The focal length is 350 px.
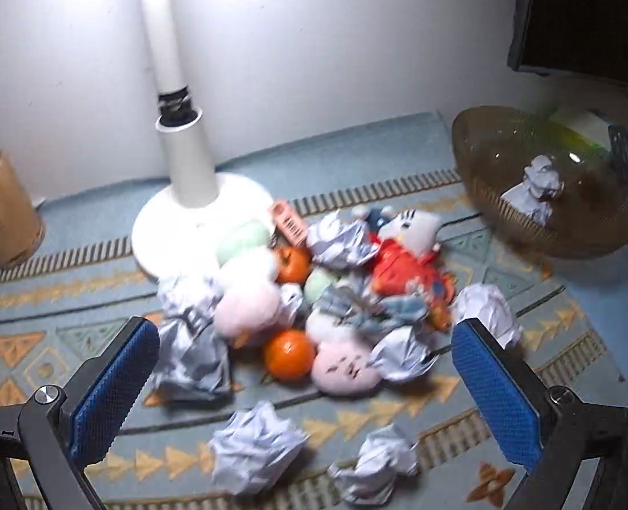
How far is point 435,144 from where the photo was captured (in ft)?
1.350

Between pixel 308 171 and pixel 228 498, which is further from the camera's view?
pixel 308 171

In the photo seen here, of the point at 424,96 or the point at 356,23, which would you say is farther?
the point at 424,96

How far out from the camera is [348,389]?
0.688 feet

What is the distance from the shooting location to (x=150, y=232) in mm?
300

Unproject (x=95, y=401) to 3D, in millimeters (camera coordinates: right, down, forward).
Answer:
(-52, 37, 68)

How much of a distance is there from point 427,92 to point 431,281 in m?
0.287

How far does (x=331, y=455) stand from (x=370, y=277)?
0.415 ft

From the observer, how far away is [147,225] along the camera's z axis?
305mm

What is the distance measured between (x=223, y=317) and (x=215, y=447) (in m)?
0.079

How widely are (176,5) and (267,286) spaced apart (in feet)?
0.875

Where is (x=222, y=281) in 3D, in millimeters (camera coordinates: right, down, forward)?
(-59, 18, 220)

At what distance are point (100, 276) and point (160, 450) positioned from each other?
0.172 meters

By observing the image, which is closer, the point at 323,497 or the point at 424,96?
the point at 323,497

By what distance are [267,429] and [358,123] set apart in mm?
355

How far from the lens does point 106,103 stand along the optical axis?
291 millimetres

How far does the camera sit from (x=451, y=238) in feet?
1.043

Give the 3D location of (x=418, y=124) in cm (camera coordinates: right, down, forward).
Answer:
(13.7, -16.6, 41.8)

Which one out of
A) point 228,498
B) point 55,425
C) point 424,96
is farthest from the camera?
point 424,96

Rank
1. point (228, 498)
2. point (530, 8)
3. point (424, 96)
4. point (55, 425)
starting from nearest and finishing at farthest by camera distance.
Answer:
point (55, 425), point (228, 498), point (530, 8), point (424, 96)

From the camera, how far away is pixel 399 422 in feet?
0.704

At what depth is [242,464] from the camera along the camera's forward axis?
6.71 inches

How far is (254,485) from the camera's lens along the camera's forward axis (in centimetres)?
17.0
